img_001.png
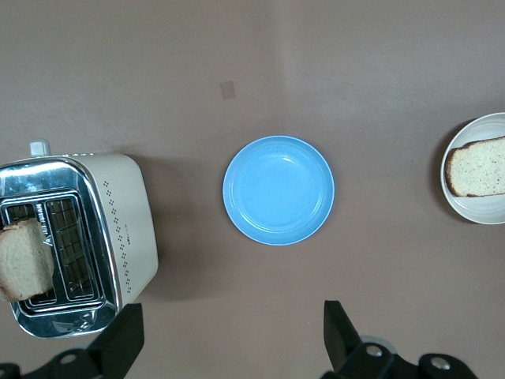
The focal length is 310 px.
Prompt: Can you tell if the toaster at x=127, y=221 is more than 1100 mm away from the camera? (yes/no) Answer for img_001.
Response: No

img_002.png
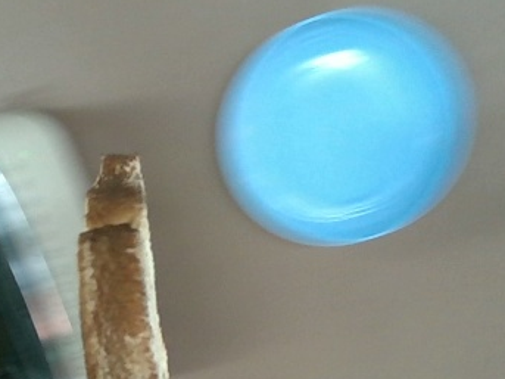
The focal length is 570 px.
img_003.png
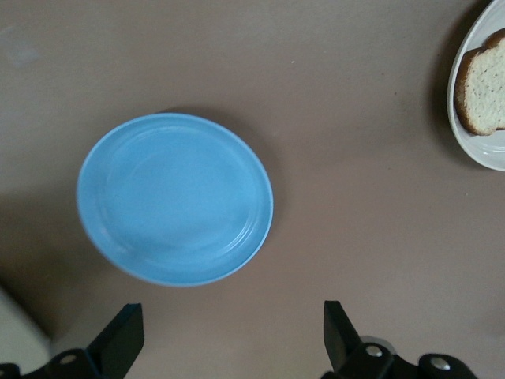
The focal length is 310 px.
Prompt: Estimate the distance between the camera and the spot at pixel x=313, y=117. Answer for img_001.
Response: Approximately 548 mm

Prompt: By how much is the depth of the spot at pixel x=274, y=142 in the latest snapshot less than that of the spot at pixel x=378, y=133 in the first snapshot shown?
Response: 228 mm

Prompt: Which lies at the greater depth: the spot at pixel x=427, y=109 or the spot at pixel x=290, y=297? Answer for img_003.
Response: The spot at pixel x=290, y=297

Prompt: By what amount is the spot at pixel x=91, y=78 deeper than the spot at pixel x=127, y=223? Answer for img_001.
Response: Approximately 83 mm

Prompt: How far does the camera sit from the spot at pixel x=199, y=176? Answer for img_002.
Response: Approximately 530 mm

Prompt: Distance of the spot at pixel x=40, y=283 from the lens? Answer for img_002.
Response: Approximately 360 mm

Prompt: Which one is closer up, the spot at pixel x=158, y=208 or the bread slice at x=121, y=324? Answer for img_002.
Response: The bread slice at x=121, y=324

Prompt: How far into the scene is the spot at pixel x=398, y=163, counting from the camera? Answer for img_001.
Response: Approximately 558 mm

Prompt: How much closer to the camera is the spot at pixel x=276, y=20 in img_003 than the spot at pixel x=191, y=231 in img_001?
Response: 304 mm

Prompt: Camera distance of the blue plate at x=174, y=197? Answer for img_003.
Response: Approximately 330 mm

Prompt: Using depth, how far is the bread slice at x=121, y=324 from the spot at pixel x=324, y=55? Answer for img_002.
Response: Approximately 409 mm

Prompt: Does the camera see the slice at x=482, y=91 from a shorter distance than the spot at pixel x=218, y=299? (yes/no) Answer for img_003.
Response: Yes

